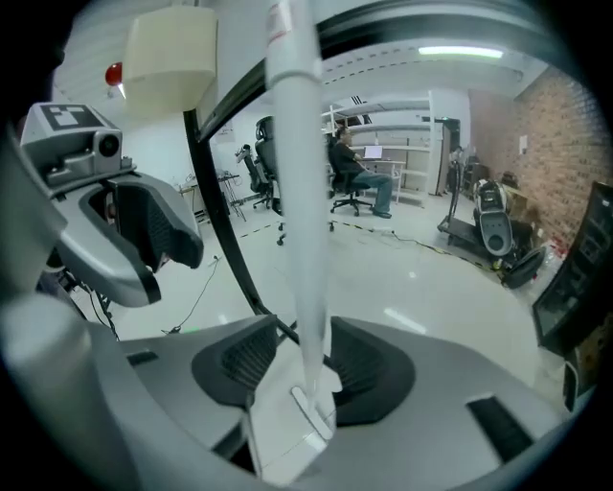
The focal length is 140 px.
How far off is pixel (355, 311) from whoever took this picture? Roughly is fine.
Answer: 3 ft
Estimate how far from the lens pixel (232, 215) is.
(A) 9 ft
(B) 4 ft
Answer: (A) 9 ft
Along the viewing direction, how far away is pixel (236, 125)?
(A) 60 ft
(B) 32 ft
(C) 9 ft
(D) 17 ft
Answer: (C) 9 ft
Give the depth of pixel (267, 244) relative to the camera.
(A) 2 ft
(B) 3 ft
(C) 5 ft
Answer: (C) 5 ft
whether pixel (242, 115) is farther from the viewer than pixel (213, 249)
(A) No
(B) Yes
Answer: (B) Yes
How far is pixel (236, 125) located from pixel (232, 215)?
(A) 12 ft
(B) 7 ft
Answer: (B) 7 ft
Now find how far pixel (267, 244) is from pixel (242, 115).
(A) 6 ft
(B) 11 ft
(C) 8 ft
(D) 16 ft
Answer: (B) 11 ft
